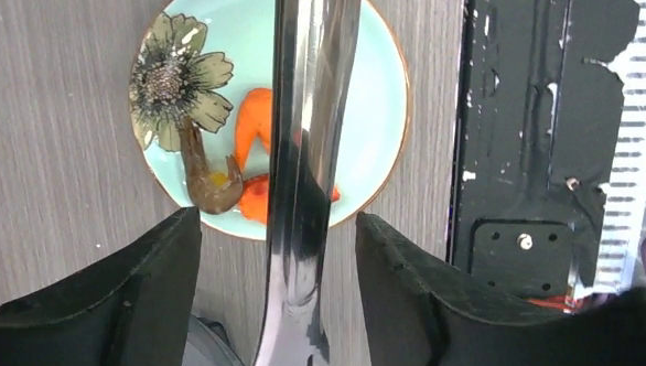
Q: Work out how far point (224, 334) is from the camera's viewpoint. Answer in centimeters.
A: about 40.6 cm
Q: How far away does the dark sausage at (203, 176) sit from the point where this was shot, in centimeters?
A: about 34.8 cm
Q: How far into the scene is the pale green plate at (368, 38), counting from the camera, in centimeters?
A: about 31.7 cm
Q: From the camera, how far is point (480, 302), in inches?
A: about 3.2 in
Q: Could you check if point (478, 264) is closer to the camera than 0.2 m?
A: no
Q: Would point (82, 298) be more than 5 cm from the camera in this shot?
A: yes
